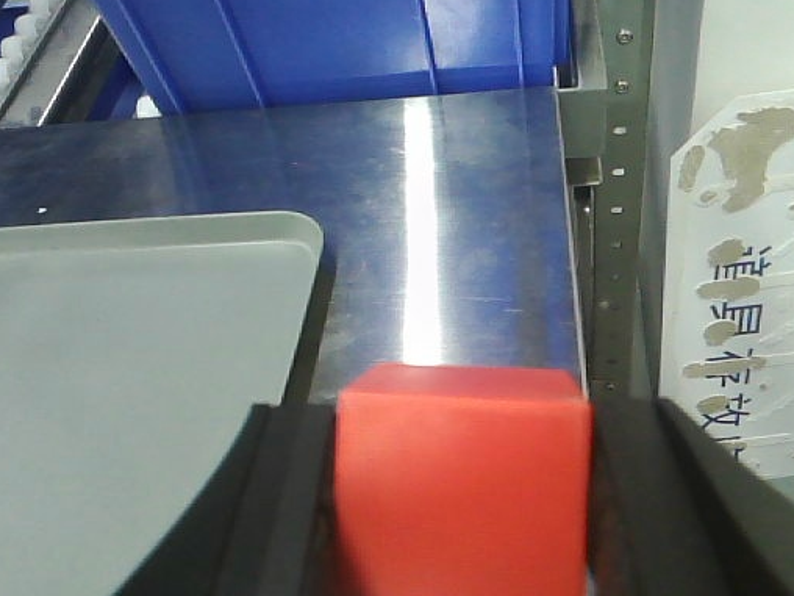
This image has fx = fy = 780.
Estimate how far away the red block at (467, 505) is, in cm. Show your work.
True size ≈ 3.2 cm
Endpoints: (333, 504), (586, 507)
Size in pixels = √((586 − 333)² + (507 − 504)²) = 253 px
Depth = focal length × true size / size in pixels = 780 × 3.2 / 253 = 9.9 cm
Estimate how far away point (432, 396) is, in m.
0.100
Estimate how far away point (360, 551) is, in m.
0.100
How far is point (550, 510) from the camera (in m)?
0.099
